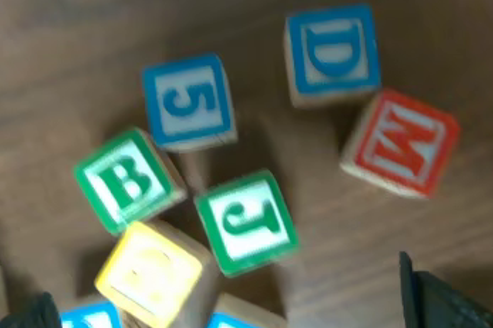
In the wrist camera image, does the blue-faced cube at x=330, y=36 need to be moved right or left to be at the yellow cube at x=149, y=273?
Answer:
Left.
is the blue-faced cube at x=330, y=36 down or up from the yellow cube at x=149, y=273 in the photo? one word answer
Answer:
Up.
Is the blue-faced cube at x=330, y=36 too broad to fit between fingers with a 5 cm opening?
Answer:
No.
